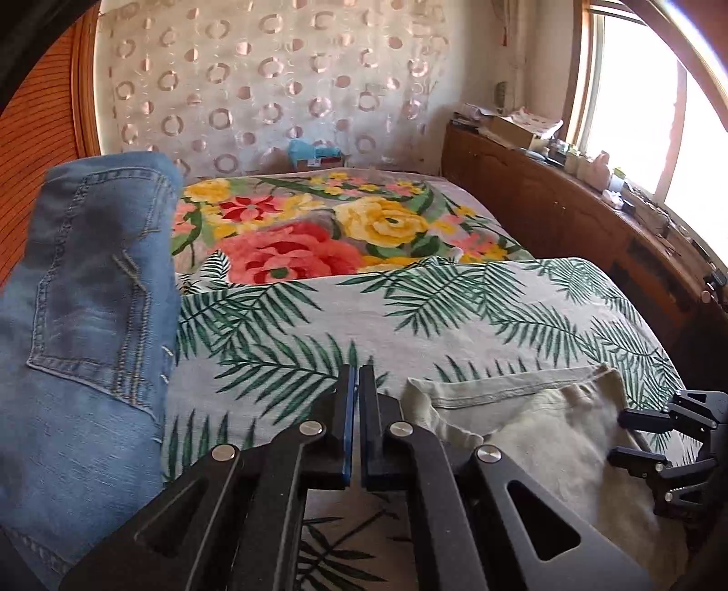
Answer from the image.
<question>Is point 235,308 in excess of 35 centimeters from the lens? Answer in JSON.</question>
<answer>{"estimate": false}</answer>
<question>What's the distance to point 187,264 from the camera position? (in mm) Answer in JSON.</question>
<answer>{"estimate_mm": 583}</answer>
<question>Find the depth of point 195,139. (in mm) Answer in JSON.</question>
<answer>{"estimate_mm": 1303}</answer>
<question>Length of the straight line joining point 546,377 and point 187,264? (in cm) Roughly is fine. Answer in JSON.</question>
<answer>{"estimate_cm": 70}</answer>
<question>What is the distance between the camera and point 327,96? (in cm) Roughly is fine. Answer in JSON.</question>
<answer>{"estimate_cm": 138}</answer>
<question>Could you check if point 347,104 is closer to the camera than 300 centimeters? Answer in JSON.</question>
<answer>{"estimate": true}</answer>
